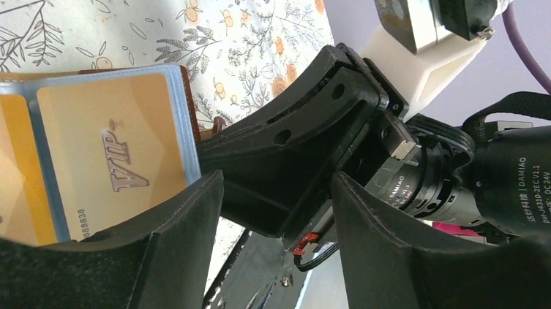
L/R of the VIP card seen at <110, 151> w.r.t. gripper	left
